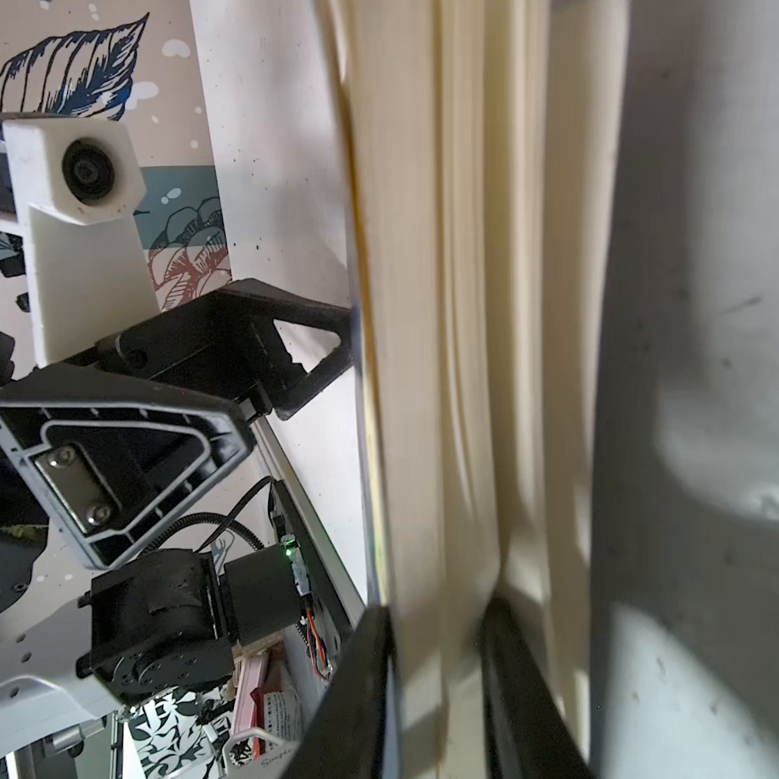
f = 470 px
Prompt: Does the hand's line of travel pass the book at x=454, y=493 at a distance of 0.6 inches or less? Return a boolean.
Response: false

